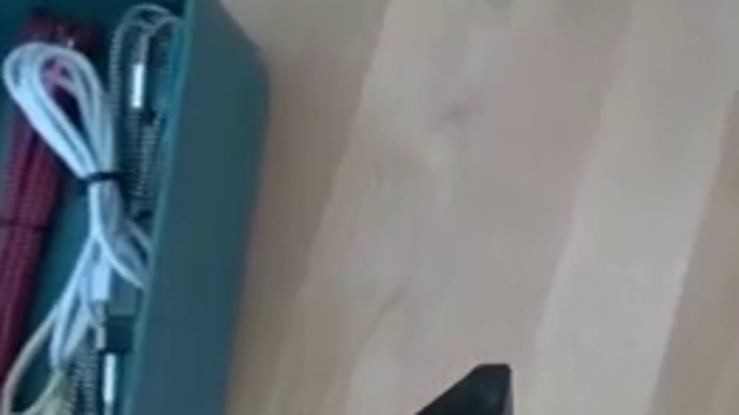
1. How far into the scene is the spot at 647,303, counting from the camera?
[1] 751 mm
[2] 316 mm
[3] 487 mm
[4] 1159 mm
[2]
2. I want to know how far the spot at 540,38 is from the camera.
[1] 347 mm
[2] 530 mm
[1]
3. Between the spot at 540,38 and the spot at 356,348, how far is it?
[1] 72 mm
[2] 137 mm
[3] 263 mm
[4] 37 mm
[2]
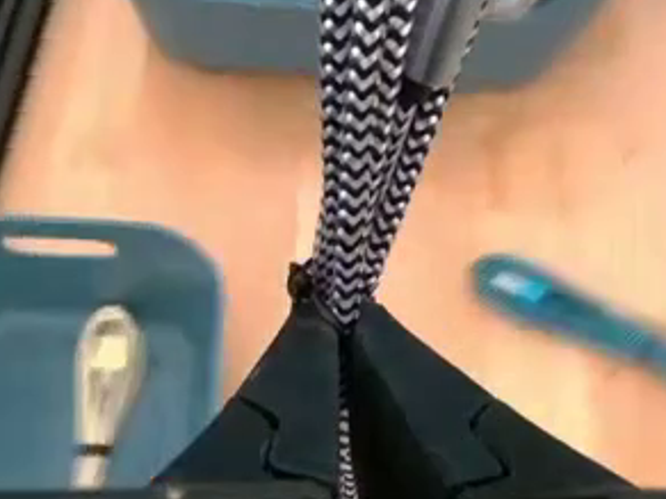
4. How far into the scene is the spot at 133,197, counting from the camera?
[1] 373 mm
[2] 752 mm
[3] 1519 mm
[1]
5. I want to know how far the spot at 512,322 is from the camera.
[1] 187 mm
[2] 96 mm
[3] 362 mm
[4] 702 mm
[3]
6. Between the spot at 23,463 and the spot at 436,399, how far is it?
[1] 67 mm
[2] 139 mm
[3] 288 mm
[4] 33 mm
[3]
